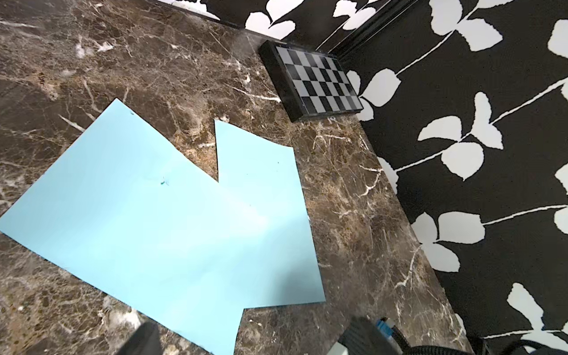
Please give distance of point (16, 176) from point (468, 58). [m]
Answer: Approximately 0.812 m.
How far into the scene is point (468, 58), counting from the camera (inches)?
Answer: Around 27.3 in.
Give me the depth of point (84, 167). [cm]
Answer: It's about 23.5 cm away.
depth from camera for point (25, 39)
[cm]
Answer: Point (25, 39) sits about 23.5 cm away.
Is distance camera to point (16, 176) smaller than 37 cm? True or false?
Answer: True.
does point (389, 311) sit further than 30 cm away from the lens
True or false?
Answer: True.
